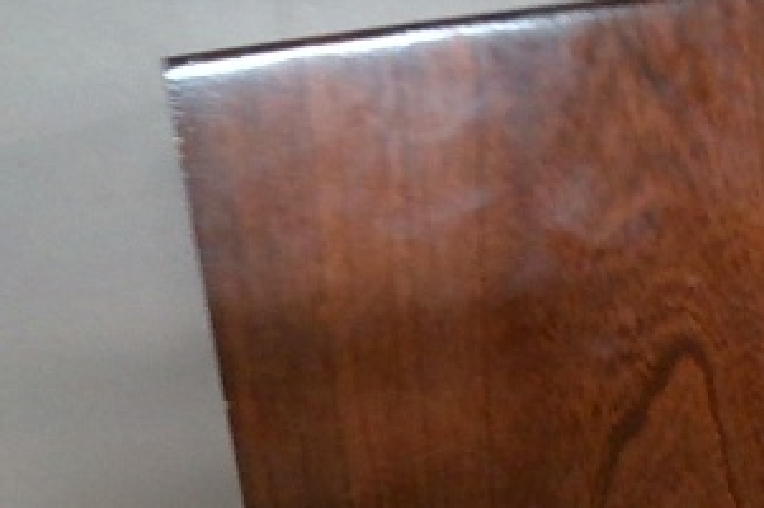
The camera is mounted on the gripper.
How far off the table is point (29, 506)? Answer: 0.000 m
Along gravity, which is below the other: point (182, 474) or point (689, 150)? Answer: Point (182, 474)
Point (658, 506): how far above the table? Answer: 0.208 m
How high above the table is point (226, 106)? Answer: 0.207 m
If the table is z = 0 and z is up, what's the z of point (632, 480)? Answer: 0.208 m
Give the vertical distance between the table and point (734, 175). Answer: 0.208 m
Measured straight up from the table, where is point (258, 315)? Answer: 0.208 m
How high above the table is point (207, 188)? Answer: 0.207 m
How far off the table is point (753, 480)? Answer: 0.208 m
